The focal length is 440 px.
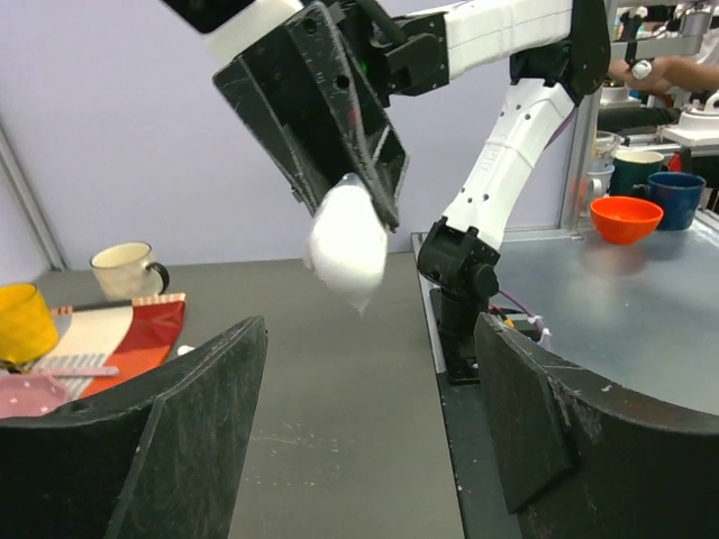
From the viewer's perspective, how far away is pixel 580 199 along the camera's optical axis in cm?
80.6

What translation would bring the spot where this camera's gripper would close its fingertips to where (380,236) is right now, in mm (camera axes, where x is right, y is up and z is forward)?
(6, 35, 52)

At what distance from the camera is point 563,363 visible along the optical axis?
0.102 m

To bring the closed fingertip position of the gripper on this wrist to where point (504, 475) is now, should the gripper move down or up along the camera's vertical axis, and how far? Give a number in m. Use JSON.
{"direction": "down", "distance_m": 0.035}

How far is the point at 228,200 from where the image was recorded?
823mm

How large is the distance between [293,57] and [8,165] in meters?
0.815

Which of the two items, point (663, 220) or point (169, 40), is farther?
point (663, 220)

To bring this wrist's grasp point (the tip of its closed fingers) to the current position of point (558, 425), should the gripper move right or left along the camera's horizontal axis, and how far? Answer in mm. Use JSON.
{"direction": "right", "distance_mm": 35}

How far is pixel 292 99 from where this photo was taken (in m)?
0.253

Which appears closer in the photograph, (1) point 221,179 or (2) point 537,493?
(2) point 537,493

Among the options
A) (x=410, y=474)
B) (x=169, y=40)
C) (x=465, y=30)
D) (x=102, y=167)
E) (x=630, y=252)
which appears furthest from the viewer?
(x=102, y=167)

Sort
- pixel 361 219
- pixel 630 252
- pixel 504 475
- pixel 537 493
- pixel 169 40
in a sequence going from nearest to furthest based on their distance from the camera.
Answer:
pixel 537 493
pixel 504 475
pixel 361 219
pixel 169 40
pixel 630 252

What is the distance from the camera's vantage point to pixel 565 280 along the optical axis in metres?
0.691

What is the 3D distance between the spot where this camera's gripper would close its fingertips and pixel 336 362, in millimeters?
425

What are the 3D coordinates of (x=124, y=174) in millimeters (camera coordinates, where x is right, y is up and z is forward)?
(-446, 177, 804)

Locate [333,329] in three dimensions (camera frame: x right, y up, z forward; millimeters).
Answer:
(-45, -84, 622)

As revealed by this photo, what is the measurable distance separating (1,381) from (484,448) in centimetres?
57.9

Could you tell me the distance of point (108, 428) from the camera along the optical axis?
6.3 centimetres

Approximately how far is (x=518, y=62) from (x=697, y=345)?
41.1 centimetres

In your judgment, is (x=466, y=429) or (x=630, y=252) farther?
(x=630, y=252)

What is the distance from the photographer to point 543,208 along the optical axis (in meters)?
0.835

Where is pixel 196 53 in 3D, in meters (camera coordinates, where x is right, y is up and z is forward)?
(-0.273, 0.351, 0.702)

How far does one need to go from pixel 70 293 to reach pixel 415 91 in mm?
718

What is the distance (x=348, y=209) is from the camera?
0.639ft

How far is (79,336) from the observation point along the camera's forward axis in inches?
24.94

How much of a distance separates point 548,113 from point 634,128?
39.36 inches

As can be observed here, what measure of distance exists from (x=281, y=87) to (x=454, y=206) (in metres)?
0.309
